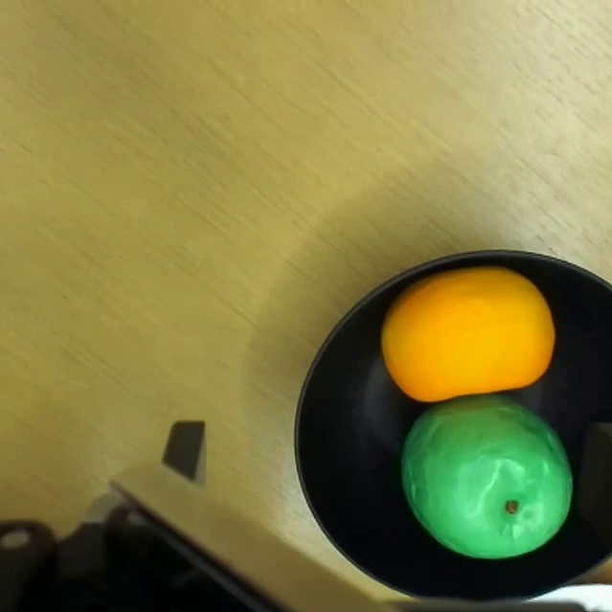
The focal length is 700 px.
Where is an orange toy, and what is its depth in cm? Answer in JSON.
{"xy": [466, 331], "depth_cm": 30.8}
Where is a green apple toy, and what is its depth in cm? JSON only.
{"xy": [485, 479], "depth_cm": 31.7}
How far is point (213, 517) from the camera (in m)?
0.103
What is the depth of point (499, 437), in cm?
32.2
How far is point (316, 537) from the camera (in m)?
0.419
